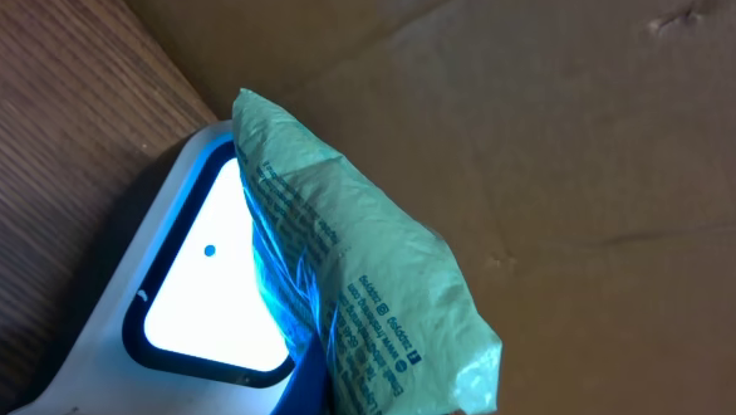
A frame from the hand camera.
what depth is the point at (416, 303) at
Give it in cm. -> 7.4cm
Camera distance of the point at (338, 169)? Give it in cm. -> 10.1cm
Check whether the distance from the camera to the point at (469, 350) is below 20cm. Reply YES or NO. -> YES
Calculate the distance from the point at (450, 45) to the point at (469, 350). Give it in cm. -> 14.3cm
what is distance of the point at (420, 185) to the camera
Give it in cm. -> 23.0cm
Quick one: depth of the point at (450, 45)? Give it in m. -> 0.175m
